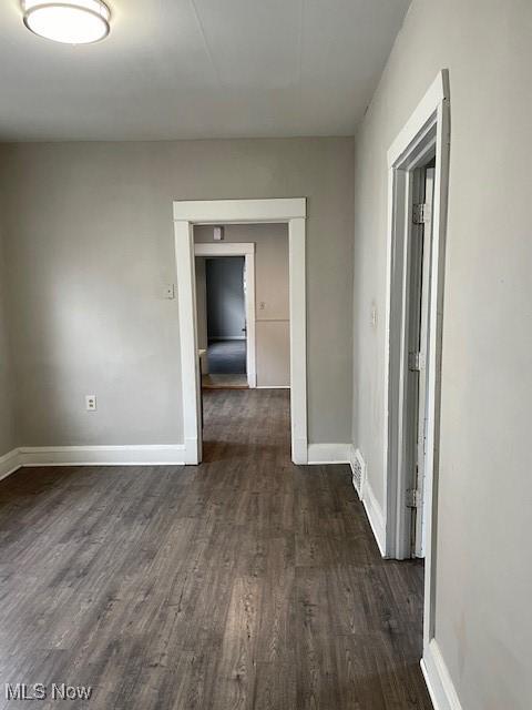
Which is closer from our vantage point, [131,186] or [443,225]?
[443,225]

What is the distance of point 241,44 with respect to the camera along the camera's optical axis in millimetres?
2227

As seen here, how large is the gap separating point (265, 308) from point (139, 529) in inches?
166

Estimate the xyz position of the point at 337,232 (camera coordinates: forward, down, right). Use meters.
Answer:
(3.74, -0.94, 0.55)

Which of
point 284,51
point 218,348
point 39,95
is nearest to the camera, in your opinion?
point 284,51

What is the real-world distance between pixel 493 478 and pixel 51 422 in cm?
368

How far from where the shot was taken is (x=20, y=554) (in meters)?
2.71

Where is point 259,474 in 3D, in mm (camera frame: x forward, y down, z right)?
(3791, 931, -48)

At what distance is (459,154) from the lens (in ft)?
4.58

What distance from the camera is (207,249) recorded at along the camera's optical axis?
6.61 m

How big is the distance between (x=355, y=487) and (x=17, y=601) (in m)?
2.16

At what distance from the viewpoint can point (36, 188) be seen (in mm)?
3756

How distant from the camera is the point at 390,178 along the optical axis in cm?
233

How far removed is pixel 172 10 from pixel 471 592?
91.2 inches

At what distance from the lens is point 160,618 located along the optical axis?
7.00 feet

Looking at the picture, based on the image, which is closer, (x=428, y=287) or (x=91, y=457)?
(x=428, y=287)

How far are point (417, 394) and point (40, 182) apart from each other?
3213mm

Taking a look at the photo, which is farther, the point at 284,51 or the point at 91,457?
the point at 91,457

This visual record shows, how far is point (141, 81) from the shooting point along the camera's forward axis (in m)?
2.60

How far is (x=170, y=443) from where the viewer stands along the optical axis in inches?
158

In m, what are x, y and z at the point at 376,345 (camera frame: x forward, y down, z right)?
(2.81, -0.05, 0.64)

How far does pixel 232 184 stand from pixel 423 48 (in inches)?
83.6

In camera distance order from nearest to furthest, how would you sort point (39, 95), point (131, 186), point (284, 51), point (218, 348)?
point (284, 51) → point (39, 95) → point (131, 186) → point (218, 348)
